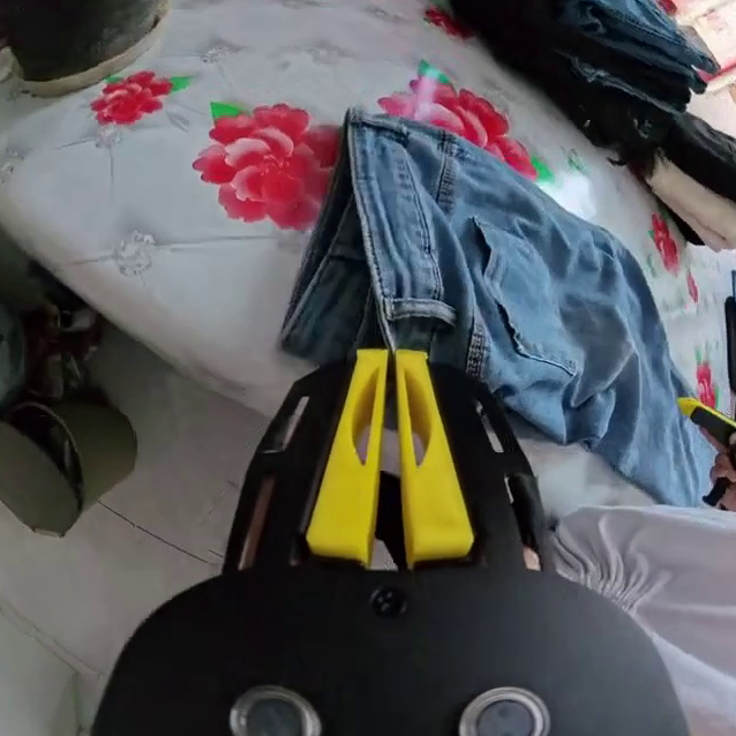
Q1. camera to the spot at x=219, y=122 distance pls
A1. Roughly 19.9 cm from the viewpoint.

Q2. Looking from the camera, how much further away is the spot at x=235, y=450 than the spot at x=637, y=257?
A2. About 52.8 cm.

Q3. Length of the straight line joining the spot at x=216, y=309 and the spot at x=261, y=238?
A3. It comes to 5.7 cm.

Q4. Answer this for the image: the spot at x=216, y=309 closer to the camera than the spot at x=571, y=169? Write 1 for yes and 0 for no.
A4. 1

Q5. Does the camera see the spot at x=261, y=238 at a greater distance than the spot at x=135, y=451? Write 1 for yes and 0 for no.
A5. 0

